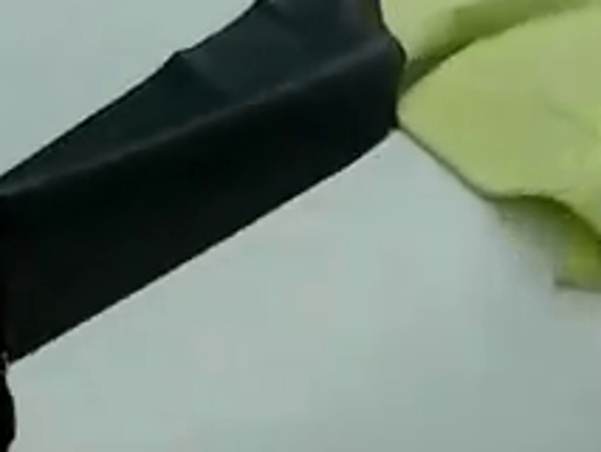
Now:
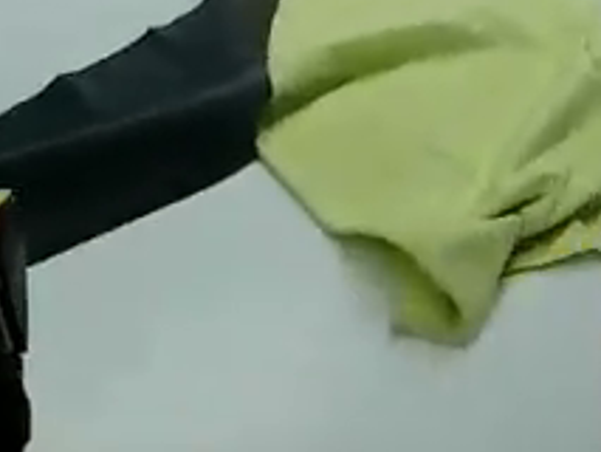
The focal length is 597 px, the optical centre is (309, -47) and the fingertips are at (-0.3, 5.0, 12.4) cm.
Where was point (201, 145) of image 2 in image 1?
[345, 115]
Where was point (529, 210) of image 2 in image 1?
out of view
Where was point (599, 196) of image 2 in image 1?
out of view
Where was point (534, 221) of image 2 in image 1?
out of view
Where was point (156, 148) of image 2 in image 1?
[297, 122]
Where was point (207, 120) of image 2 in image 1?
[347, 87]
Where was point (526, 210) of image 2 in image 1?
out of view
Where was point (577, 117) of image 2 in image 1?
out of view
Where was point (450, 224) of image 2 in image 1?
[593, 180]
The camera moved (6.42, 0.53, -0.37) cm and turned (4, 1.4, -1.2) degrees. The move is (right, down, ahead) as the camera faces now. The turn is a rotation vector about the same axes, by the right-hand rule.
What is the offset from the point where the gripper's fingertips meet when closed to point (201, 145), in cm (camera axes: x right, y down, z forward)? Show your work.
Match in image 1: (345, 115)
Lens distortion: small
Without the rotation = (345, 115) rotated by (-4, -1.4, 1.2) degrees = (327, 161)
Parallax in x = 327 - 201 = 126 px
Pixels from centre = 327 - 309 = 18 px
Depth = (focal length * move right - pixels from centre * move ahead) / parallax = (597 * 6.42 - 18 * (-0.37)) / 126 = (3832.74 - (-6.66)) / 126 = 3839.4 / 126 = 30.5 cm
Right of the camera ≈ -5.8 cm
Down from the camera ≈ 10.3 cm
From the fingertips = (right, down, depth) - fingertips = (-5.8, 10.3, 30.5) - (-0.3, 5.0, 12.4) = (-5.5, 5.3, 18.1) cm
Between the fingers? no
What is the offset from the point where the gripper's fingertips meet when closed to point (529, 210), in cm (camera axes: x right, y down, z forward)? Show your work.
Match in image 1: out of view, so can't triangulate
Depth by eye ≈ 25.0 cm
Right of the camera ≈ 10.4 cm
Down from the camera ≈ 12.2 cm
From the fingertips = (right, down, depth) - fingertips = (10.4, 12.2, 25.0) - (-0.3, 5.0, 12.4) = (10.7, 7.2, 12.6) cm
Between the fingers? no
